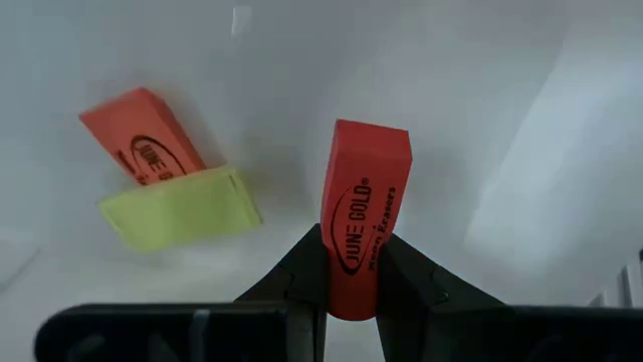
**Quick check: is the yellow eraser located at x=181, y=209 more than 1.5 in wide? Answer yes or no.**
No.

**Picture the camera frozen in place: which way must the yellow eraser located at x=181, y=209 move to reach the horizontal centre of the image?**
Right.

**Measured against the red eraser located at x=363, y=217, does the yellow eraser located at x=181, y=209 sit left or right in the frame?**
Left.

